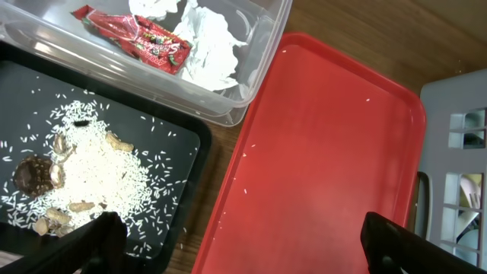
Do you know how far the fingertips are from the red wrapper?
(A) 28.3 cm
(B) 6.4 cm
(C) 13.4 cm
(D) 3.0 cm
(A)
Is the black tray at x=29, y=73 less than 80 cm from where the fingers end?
(A) No
(B) Yes
(B)
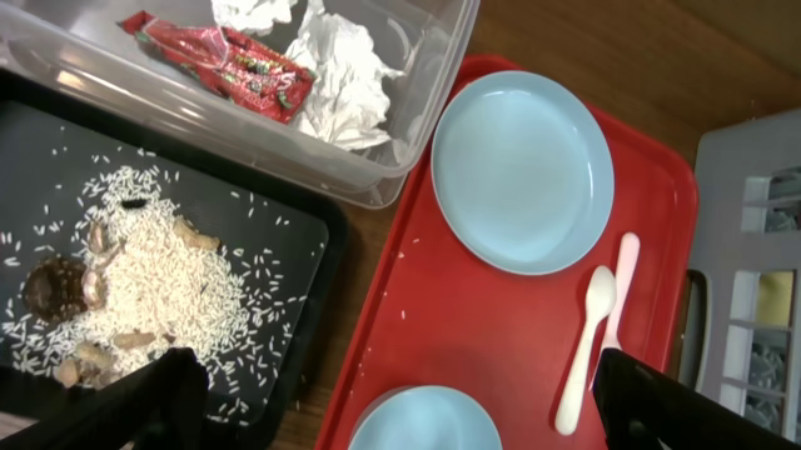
Do you know how far the fingertips are from the red wrapper?
(A) 51.1 cm
(B) 28.0 cm
(B)
Is the light blue plate at x=521, y=161 less than 10 cm from where the fingers end?
(A) Yes
(B) No
(B)
